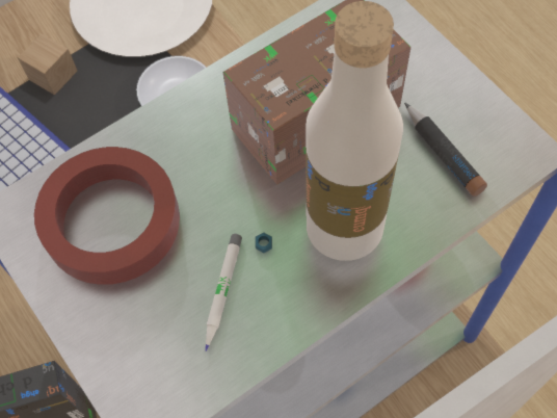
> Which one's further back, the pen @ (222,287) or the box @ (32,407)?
The box
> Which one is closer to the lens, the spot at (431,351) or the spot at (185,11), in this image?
The spot at (431,351)
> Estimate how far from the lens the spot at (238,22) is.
2070 millimeters
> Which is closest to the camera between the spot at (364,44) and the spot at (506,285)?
The spot at (364,44)
